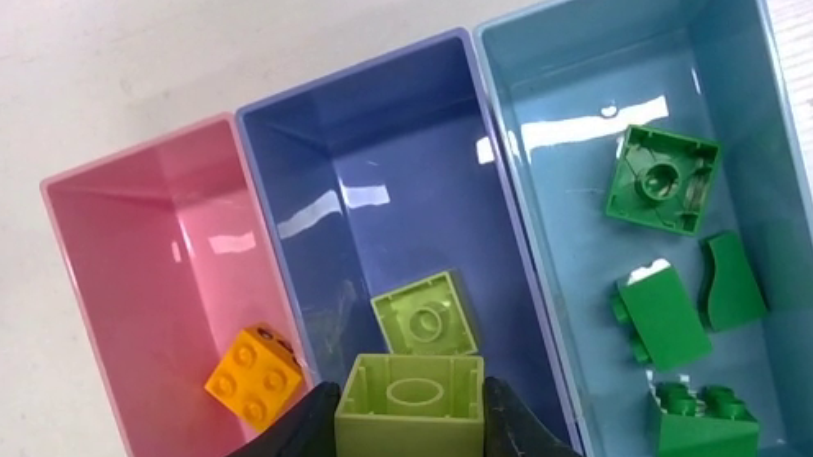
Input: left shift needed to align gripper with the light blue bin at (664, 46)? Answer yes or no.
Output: No
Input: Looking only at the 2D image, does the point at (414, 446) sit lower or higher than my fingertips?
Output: Lower
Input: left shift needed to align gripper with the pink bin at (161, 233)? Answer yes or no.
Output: Yes
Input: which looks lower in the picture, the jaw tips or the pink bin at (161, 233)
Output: The jaw tips
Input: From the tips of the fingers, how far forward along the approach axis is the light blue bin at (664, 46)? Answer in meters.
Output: 0.139 m
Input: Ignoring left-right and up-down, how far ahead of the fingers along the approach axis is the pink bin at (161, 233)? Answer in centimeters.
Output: 11.4 cm
